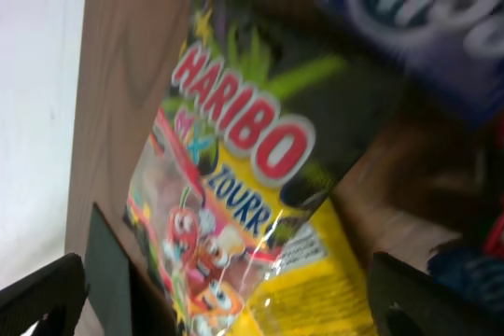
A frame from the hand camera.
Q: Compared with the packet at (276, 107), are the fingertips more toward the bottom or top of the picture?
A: bottom
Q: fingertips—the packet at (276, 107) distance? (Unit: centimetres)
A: 6.0 cm
